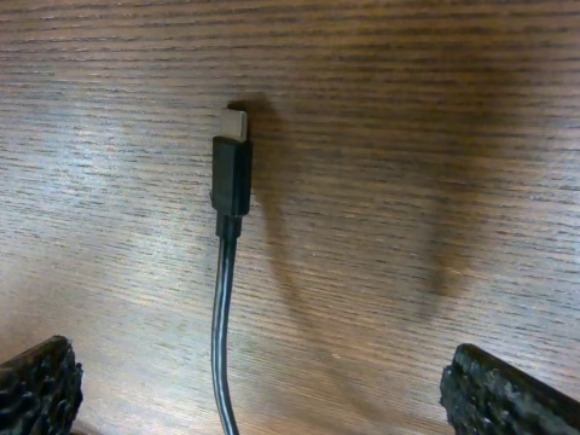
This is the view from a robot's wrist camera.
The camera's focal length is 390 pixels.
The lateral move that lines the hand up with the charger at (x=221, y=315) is 0.013 m left.
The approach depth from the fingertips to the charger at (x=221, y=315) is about 0.018 m.
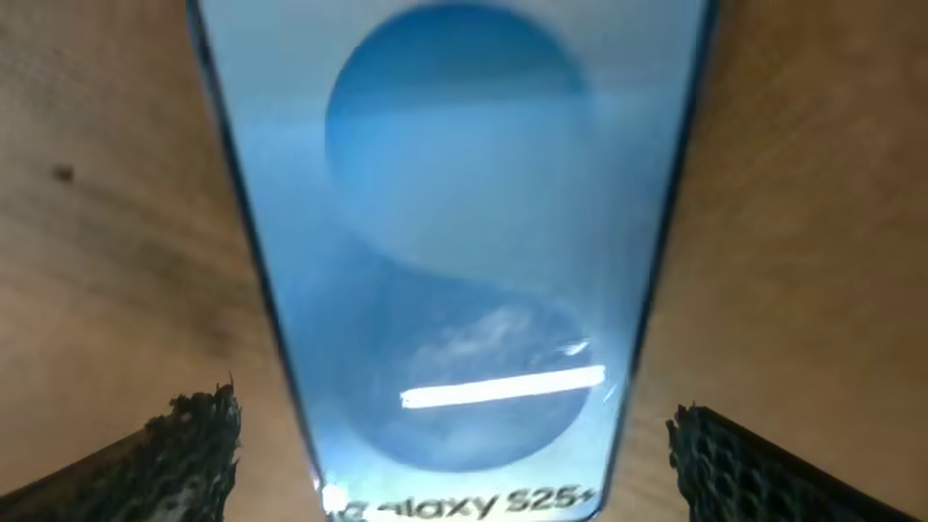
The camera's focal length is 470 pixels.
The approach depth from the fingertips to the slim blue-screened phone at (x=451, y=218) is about 0.009 m.
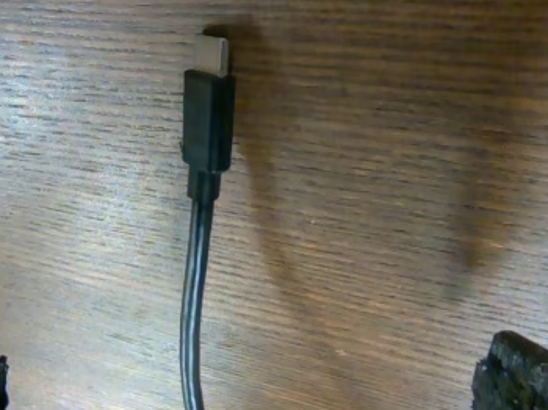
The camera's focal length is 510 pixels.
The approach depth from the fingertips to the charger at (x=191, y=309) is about 0.017 m.
